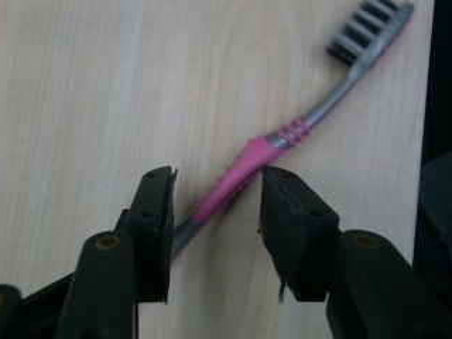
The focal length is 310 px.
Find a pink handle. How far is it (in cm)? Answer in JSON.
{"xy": [259, 153], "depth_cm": 10.9}
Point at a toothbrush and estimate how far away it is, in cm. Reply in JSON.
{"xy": [375, 24], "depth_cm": 11.2}
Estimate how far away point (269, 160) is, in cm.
11.1
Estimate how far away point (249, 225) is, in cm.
11.5
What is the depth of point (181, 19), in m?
0.125
